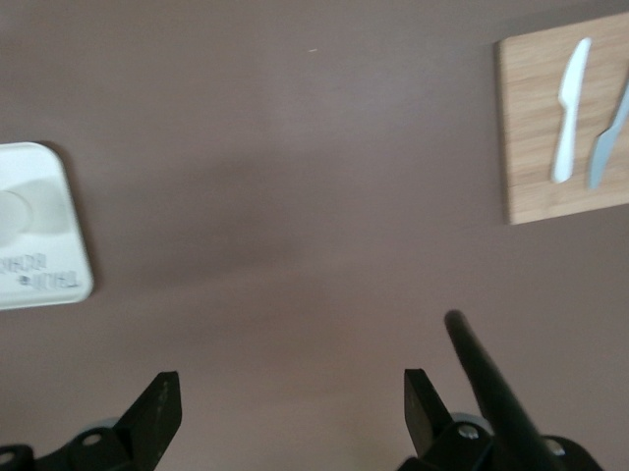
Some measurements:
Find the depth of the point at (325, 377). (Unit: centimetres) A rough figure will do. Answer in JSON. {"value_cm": 59}
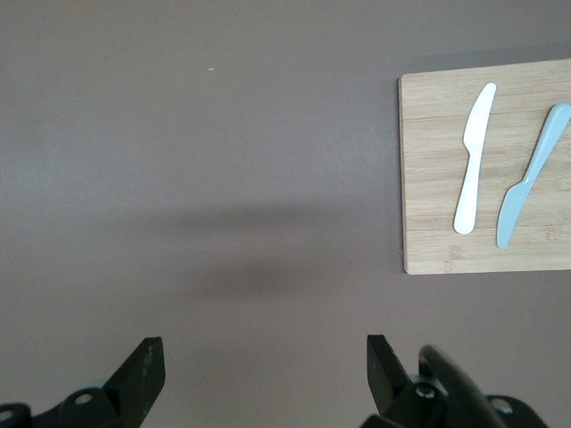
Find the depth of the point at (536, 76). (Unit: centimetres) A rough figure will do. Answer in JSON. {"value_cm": 38}
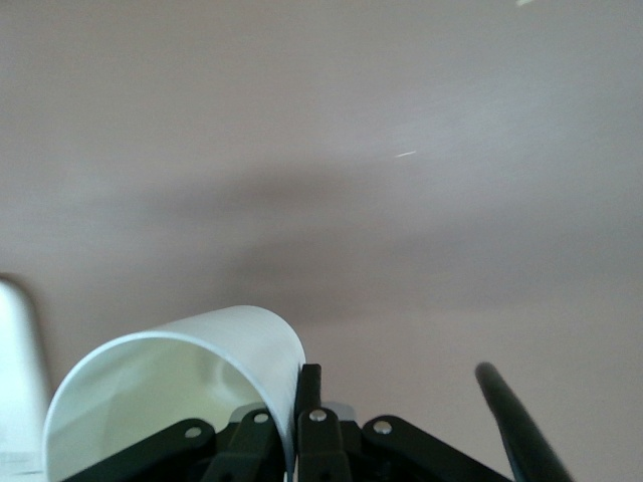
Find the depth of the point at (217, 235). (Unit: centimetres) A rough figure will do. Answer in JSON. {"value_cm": 32}
